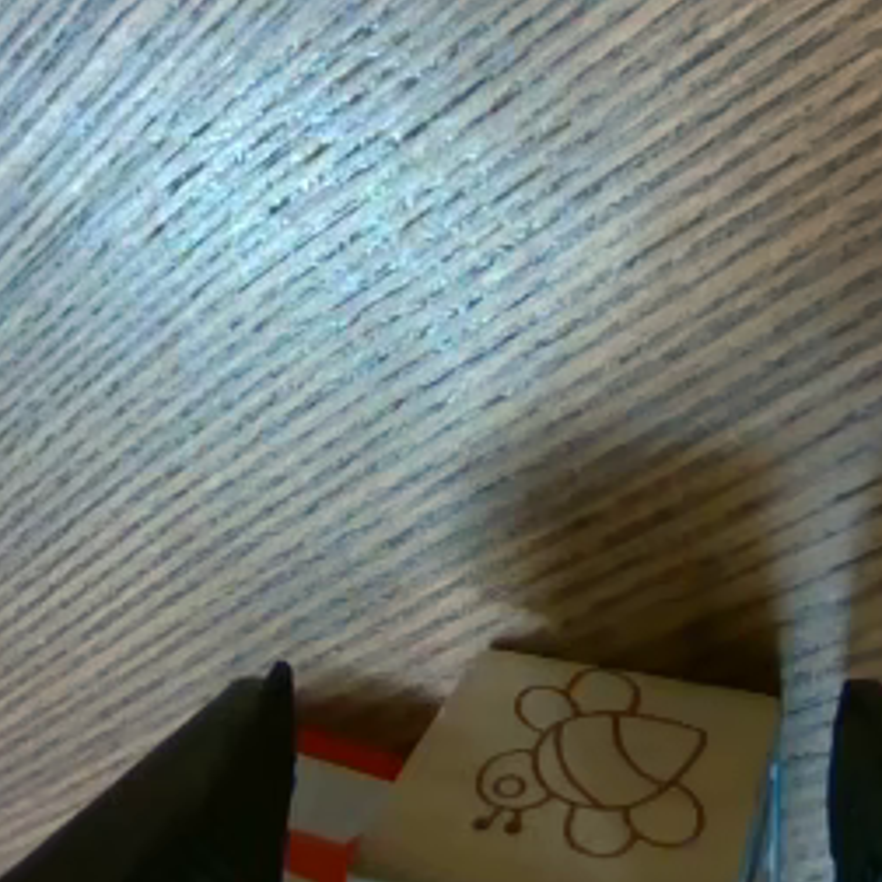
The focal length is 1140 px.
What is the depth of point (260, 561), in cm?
12.2
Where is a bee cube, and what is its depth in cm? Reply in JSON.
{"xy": [575, 831], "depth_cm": 9.3}
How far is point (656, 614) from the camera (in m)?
0.11
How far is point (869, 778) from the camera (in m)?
0.08
